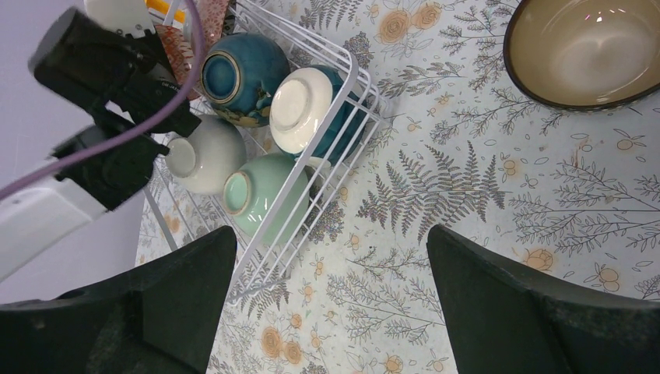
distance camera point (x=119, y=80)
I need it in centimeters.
30cm.
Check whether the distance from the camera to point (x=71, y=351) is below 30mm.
No.
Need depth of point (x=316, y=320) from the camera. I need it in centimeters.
41cm.
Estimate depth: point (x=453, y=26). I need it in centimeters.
34cm.
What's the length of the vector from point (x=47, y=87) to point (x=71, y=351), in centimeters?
31cm.
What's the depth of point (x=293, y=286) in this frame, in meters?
0.44m.
